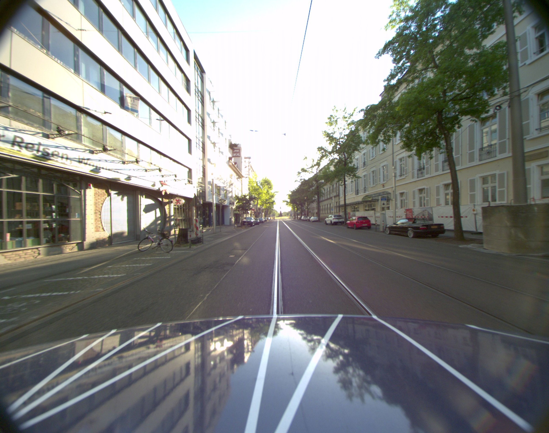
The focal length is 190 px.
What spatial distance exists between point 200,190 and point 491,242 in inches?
942

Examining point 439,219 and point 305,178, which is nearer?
point 439,219

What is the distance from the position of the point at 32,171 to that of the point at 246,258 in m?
8.95

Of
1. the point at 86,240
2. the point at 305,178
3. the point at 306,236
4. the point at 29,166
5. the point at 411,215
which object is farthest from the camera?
the point at 305,178

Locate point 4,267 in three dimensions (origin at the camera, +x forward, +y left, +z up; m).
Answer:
(6.68, 9.38, -1.69)

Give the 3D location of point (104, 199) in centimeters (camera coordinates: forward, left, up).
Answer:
(1054, 935, 107)

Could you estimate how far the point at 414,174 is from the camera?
1959 cm

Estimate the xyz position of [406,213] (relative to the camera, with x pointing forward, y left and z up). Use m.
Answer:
(19.61, -13.29, 0.58)

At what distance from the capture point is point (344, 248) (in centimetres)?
951

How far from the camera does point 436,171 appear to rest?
16904 millimetres

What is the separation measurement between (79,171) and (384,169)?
29.3 metres

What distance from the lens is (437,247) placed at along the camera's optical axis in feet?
31.2

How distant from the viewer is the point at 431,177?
57.1 ft

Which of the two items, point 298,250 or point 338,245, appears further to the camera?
point 338,245

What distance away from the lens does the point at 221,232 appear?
67.5ft

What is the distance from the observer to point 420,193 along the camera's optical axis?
1920 cm

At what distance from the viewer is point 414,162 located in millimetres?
19563

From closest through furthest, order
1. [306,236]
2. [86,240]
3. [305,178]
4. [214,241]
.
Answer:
[86,240] → [214,241] → [306,236] → [305,178]

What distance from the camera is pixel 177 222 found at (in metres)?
19.2

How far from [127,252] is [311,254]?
890cm

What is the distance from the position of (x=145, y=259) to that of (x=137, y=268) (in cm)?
151

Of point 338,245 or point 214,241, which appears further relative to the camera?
point 214,241

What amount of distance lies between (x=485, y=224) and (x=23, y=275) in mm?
16627
